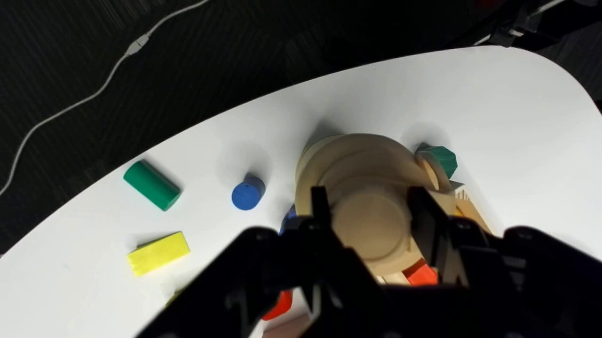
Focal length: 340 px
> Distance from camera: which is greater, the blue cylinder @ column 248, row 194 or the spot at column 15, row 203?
the spot at column 15, row 203
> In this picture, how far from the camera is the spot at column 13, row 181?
120 centimetres
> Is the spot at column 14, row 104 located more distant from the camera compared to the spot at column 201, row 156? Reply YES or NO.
YES
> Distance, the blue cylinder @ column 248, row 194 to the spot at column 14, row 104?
124 centimetres
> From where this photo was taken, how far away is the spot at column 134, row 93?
117 centimetres
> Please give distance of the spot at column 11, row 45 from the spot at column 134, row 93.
42 centimetres
